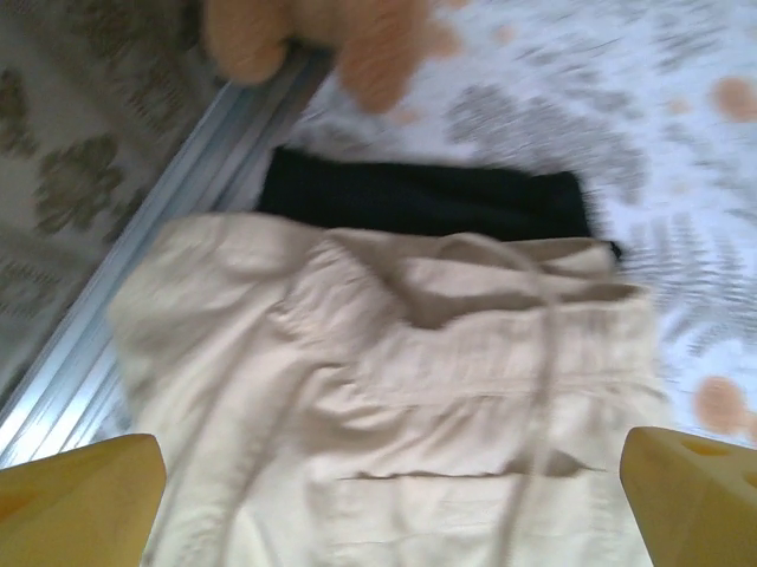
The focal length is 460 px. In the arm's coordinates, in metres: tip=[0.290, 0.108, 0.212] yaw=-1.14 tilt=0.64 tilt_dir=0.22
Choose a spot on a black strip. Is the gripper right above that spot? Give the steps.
Black strip: pixel (426, 195)
Going straight down, the gripper lands at: (350, 403)
Offset right in the image ≈ 0.053 m
Offset up in the image ≈ 0.122 m
Image right, in the arm's axes = (cos(yaw), sin(yaw)) = (cos(-1.14), sin(-1.14)) = (0.418, -0.909)
Image up, in the arm's axes = (-sin(yaw), cos(yaw)) = (0.909, 0.418)
Move = offset right × image right + offset up × image up = 0.053 × (0.418, -0.909) + 0.122 × (0.909, 0.418) = (0.133, 0.003) m
New position = tip + move = (0.290, 0.108) + (0.133, 0.003) = (0.423, 0.111) m
Length of the move = √(0.133² + 0.003²) = 0.133 m
Lined up (within 0.02 m)? 0.133 ≥ 0.02, so no
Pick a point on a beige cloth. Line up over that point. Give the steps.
Beige cloth: pixel (390, 356)
Going straight down, the gripper lands at: (350, 403)
Offset right in the image ≈ 0.017 m
Offset up in the image ≈ 0.021 m
Image right, in the arm's axes = (cos(yaw), sin(yaw)) = (cos(-1.14), sin(-1.14)) = (0.418, -0.909)
Image up, in the arm's axes = (-sin(yaw), cos(yaw)) = (0.909, 0.418)
Move = offset right × image right + offset up × image up = 0.017 × (0.418, -0.909) + 0.021 × (0.909, 0.418) = (0.026, -0.007) m
New position = tip + move = (0.290, 0.108) + (0.026, -0.007) = (0.316, 0.101) m
Length of the move = √(0.026² + (-0.007)²) = 0.027 m
Already lined up (within 0.02 m)? 0.027 ≥ 0.02, so no
